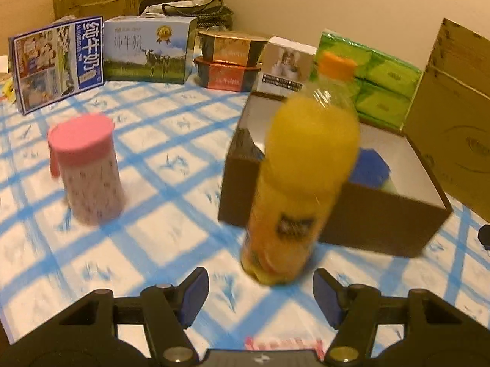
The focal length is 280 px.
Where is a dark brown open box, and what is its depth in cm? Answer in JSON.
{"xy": [383, 222], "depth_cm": 37.7}
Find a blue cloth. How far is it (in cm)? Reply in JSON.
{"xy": [372, 166], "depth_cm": 44.1}
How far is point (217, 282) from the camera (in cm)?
34.0
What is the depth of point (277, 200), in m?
0.269
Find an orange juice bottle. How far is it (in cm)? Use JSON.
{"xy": [300, 177], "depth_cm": 24.6}
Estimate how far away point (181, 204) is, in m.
0.422
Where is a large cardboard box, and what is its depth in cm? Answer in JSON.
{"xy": [489, 128], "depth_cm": 47.3}
